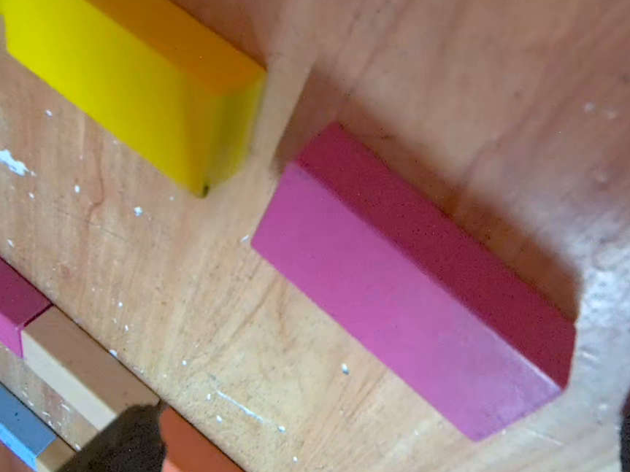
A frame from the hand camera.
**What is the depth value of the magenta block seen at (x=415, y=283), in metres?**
0.089 m

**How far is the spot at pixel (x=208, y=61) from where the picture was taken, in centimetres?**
9.5 cm

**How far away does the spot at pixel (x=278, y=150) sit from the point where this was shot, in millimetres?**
111 mm

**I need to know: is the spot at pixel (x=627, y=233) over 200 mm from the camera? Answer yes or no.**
No

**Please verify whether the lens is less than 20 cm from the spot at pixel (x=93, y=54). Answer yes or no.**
Yes

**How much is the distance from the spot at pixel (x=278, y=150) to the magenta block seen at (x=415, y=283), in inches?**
1.7 in

